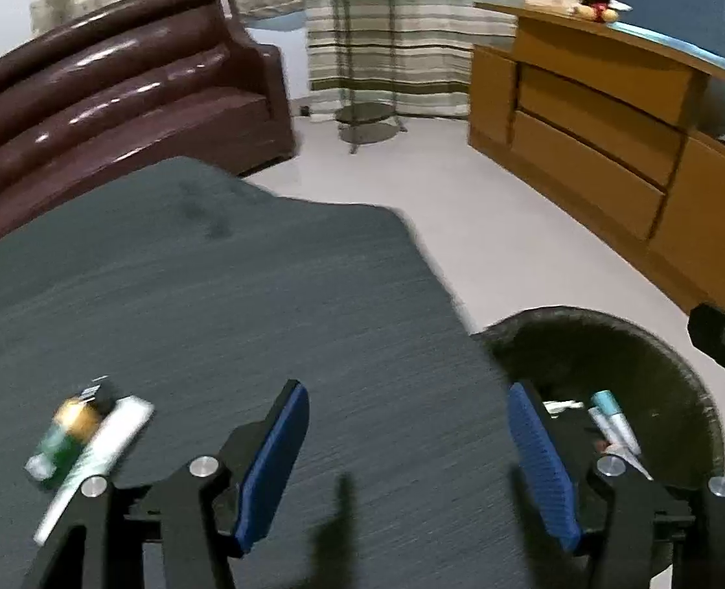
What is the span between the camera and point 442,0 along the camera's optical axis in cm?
146.4

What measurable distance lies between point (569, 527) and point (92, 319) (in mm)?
281

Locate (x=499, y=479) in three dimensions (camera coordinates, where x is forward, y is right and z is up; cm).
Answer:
(13.6, 5.1, -7.2)

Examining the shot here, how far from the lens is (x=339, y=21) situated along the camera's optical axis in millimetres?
1595

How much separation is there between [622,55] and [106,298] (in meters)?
1.12

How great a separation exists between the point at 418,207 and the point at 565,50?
715mm

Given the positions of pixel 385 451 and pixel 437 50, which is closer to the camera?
pixel 385 451

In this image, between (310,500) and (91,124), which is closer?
(310,500)

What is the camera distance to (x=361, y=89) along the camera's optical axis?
1832mm

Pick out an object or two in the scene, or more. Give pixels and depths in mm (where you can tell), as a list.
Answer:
- white tube (93,467)
- desk (184,292): 235 mm
- small green-and-gold can (65,438)

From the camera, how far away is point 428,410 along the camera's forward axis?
16.3 cm

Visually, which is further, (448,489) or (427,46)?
(427,46)

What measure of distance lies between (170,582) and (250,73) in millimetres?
1824

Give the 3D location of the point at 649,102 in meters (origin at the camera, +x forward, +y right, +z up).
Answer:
(0.704, 0.683, 0.473)

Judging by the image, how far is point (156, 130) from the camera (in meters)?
1.36

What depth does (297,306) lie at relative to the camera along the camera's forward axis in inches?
8.50

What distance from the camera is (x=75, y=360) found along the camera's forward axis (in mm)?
202

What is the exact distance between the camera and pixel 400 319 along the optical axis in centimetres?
20.1
